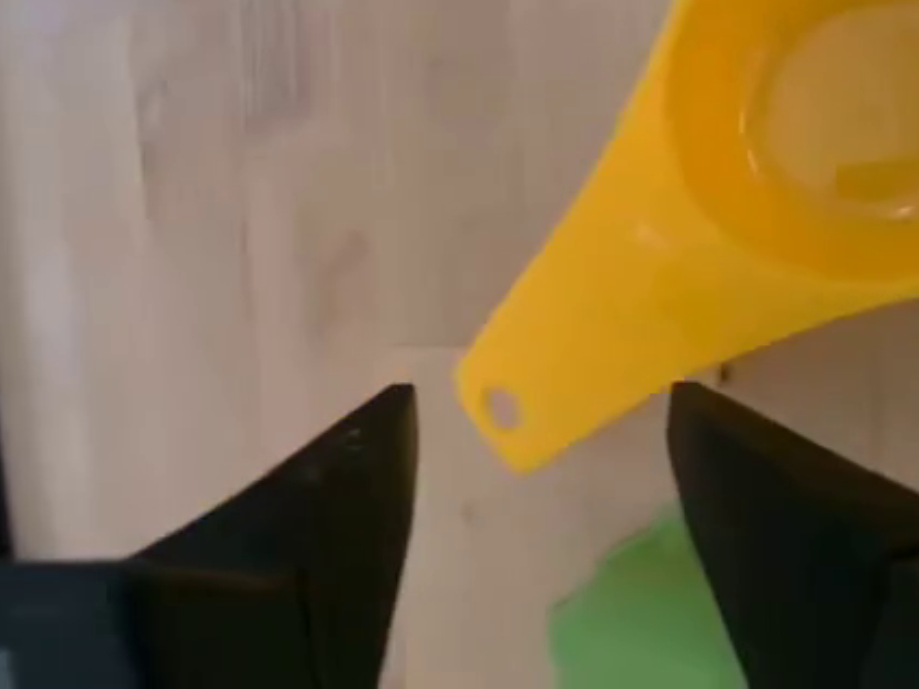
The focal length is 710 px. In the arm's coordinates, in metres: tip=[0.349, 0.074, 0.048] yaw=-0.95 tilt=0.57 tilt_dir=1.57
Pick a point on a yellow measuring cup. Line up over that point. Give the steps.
Yellow measuring cup: pixel (889, 114)
Where the gripper would land: (585, 410)
Offset right in the image ≈ 0.047 m
Offset up in the image ≈ 0.051 m
Image right, in the arm's axes = (cos(yaw), sin(yaw)) = (cos(-0.95), sin(-0.95)) = (0.582, -0.813)
Image up, in the arm's axes = (-sin(yaw), cos(yaw)) = (0.813, 0.582)
Move = offset right * image right + offset up * image up = 0.047 * (0.582, -0.813) + 0.051 * (0.813, 0.582) = (0.069, -0.009) m
Goal = tip + move = (0.349, 0.074) + (0.069, -0.009) = (0.418, 0.065) m
Distance to move = sqrt(0.069^2 + (-0.009)^2) = 0.070 m
Lined up before the move (within 0.02 m)? 0.070 >= 0.02, so no
